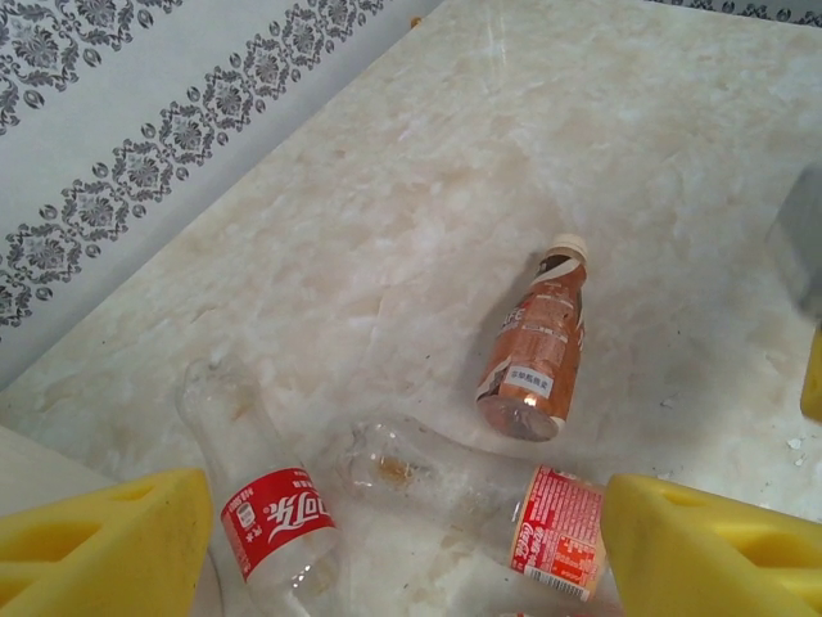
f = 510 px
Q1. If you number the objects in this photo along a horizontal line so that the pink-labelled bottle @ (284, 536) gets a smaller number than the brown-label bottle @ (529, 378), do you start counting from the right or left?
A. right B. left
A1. B.

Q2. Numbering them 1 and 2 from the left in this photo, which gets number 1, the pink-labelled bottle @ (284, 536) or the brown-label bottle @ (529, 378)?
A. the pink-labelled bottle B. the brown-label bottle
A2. A.

